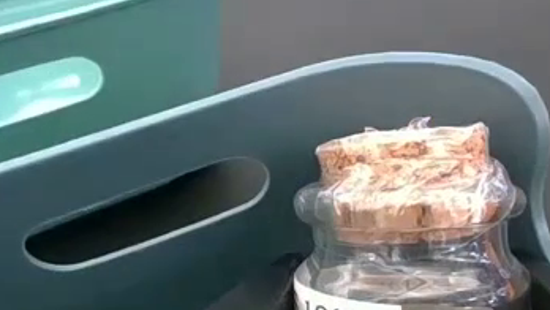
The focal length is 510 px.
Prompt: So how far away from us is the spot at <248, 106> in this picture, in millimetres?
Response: 104 millimeters.

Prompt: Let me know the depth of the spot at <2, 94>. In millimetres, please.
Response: 247 millimeters.

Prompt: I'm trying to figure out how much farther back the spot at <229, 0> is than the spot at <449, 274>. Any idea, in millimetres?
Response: 224 millimeters.

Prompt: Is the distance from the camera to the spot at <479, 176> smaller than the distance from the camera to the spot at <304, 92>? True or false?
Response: True.

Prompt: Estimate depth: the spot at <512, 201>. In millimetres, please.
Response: 76 millimeters.

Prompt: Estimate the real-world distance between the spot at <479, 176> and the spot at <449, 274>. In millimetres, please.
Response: 16 millimeters.

